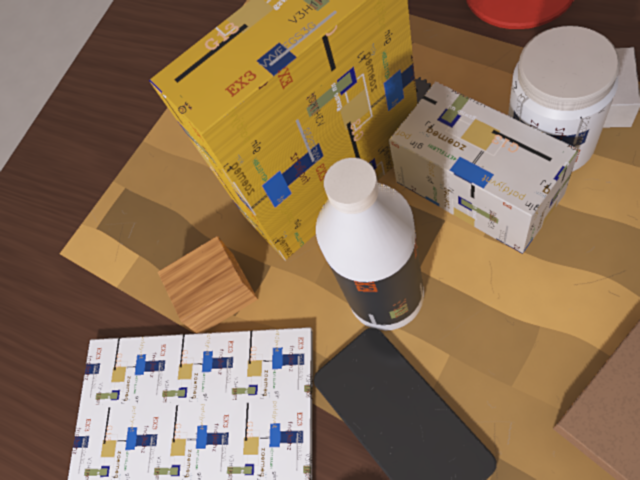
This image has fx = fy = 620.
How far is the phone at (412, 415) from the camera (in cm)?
47.7
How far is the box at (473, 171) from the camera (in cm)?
52.0
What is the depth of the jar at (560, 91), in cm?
45.4
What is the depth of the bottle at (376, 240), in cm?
40.2
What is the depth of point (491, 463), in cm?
45.1
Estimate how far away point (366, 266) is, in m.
0.390
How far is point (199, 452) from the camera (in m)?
0.495
